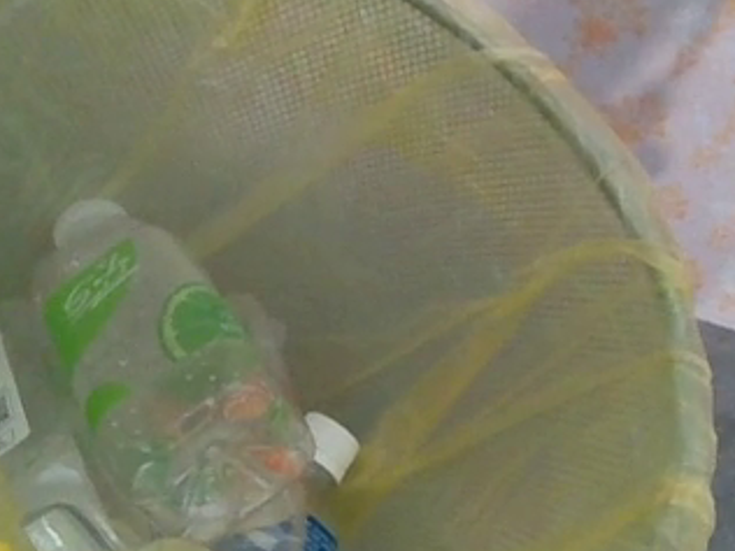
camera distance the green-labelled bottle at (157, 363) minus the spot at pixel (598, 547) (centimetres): 8.0
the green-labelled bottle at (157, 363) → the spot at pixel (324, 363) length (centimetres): 12.8
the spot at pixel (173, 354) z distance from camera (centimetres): 32.2
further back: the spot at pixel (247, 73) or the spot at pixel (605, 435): spot at pixel (247, 73)
